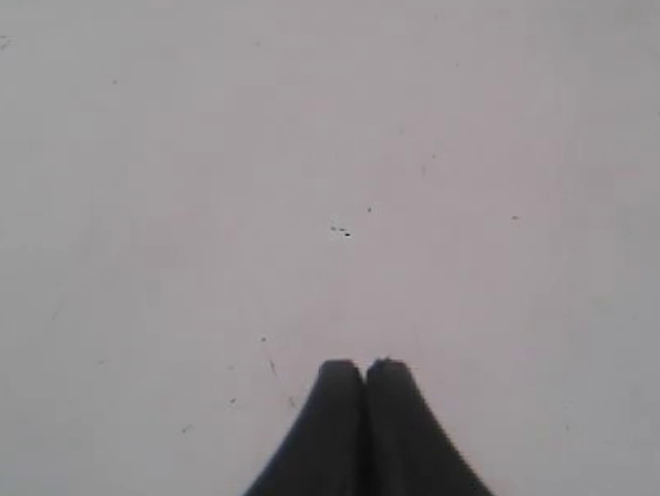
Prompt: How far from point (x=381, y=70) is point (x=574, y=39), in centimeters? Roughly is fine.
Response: 10 centimeters

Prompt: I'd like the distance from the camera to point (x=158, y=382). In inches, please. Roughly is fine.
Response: 11 inches

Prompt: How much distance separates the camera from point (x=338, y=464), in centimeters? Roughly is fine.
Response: 9 centimeters

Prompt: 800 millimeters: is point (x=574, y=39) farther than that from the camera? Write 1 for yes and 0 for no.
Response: 0

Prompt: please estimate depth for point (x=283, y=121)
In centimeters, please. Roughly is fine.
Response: 38 centimeters

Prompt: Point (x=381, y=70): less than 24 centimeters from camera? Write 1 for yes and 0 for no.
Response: 0

